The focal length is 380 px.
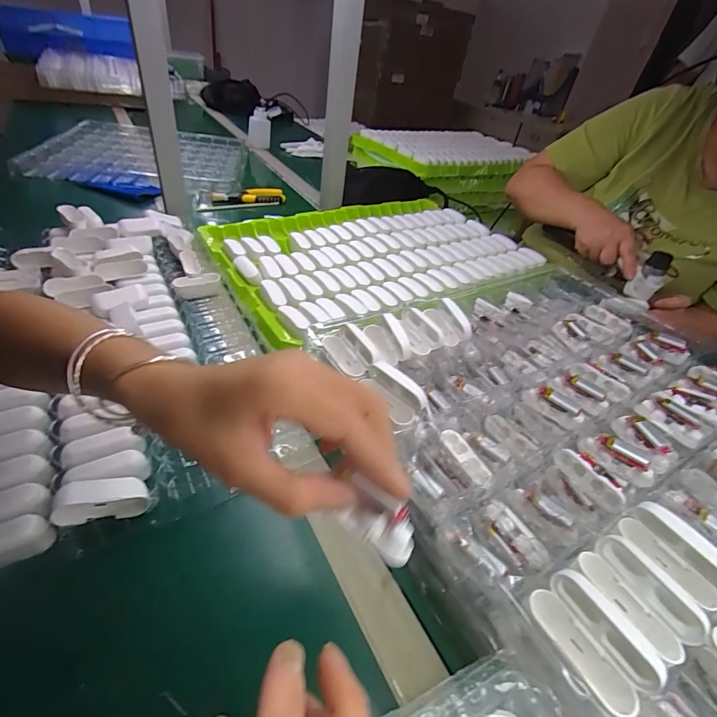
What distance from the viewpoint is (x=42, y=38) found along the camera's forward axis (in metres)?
1.516

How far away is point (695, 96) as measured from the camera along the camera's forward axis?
0.677 m

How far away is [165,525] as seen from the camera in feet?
1.046

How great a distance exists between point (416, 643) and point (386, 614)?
28 mm

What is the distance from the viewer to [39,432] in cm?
34.3

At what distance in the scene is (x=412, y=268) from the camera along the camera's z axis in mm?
663

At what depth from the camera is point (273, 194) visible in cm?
90.6

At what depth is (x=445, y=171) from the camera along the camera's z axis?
1102 millimetres

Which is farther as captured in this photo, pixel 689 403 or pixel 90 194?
pixel 90 194

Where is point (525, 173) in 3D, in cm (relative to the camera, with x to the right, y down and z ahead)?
(35.5, -39.4, 82.6)

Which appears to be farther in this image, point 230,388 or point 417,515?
point 417,515

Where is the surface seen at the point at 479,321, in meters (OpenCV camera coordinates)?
(0.153, -0.047, 0.491)

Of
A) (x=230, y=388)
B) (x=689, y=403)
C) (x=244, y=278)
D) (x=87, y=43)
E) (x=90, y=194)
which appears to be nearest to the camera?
(x=230, y=388)

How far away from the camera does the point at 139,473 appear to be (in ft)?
1.086

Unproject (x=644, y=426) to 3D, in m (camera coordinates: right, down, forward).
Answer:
(0.277, 0.066, 0.379)

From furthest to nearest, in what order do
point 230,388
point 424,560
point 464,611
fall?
point 424,560 → point 464,611 → point 230,388

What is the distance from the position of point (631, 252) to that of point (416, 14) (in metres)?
2.115

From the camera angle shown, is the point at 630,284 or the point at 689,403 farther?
the point at 630,284

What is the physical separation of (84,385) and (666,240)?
922 millimetres

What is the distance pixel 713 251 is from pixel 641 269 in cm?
18.2

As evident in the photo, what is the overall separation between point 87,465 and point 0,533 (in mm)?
68

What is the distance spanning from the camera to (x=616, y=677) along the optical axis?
0.226 meters

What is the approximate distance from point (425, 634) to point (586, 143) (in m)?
0.886
